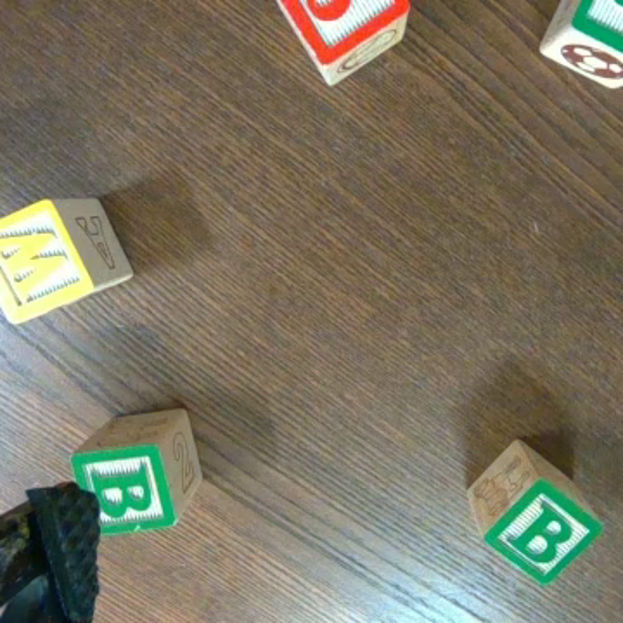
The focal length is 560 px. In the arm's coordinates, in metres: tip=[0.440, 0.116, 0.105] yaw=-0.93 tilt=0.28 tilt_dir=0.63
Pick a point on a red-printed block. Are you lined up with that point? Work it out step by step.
Red-printed block: at (348, 28)
Spot straight below the gripper: (370, 350)
Gap right in the image ≈ -0.008 m
Gap up in the image ≈ 0.100 m
Image right, in the arm's axes = (cos(yaw), sin(yaw)) = (cos(-0.93), sin(-0.93)) = (0.598, -0.802)
Image up, in the arm's axes = (-sin(yaw), cos(yaw)) = (0.802, 0.598)
Move = gap right × image right + gap up × image up = -0.008 × (0.598, -0.802) + 0.100 × (0.802, 0.598) = (0.075, 0.066) m
Target = tip + move = (0.440, 0.116) + (0.075, 0.066) = (0.515, 0.182) m
Distance to move = √(0.075² + 0.066²) = 0.100 m
Lined up (within 0.02 m)? 0.100 ≥ 0.02, so no
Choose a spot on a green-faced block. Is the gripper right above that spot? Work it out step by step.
Green-faced block: at (540, 526)
Spot straight below the gripper: (370, 350)
Gap right in the image ≈ 0.057 m
Gap up in the image ≈ -0.052 m
Image right, in the arm's axes = (cos(yaw), sin(yaw)) = (cos(-0.93), sin(-0.93)) = (0.598, -0.802)
Image up, in the arm's axes = (-sin(yaw), cos(yaw)) = (0.802, 0.598)
Move = gap right × image right + gap up × image up = 0.057 × (0.598, -0.802) + (-0.052) × (0.802, 0.598) = (-0.008, -0.077) m
Target = tip + move = (0.440, 0.116) + (-0.008, -0.077) = (0.432, 0.039) m
Distance to move = √((-0.008)² + (-0.077)²) = 0.077 m
Lined up (within 0.02 m)? 0.077 ≥ 0.02, so no
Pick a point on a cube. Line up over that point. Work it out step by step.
Cube: at (49, 253)
Spot straight below the gripper: (370, 350)
Gap right in the image ≈ -0.097 m
Gap up in the image ≈ 0.037 m
Image right, in the arm's axes = (cos(yaw), sin(yaw)) = (cos(-0.93), sin(-0.93)) = (0.598, -0.802)
Image up, in the arm's axes = (-sin(yaw), cos(yaw)) = (0.802, 0.598)
Move = gap right × image right + gap up × image up = -0.097 × (0.598, -0.802) + 0.037 × (0.802, 0.598) = (-0.028, 0.100) m
Target = tip + move = (0.440, 0.116) + (-0.028, 0.100) = (0.412, 0.216) m
Distance to move = √((-0.028)² + 0.100²) = 0.104 m
Already lined up (within 0.02 m)? 0.104 ≥ 0.02, so no
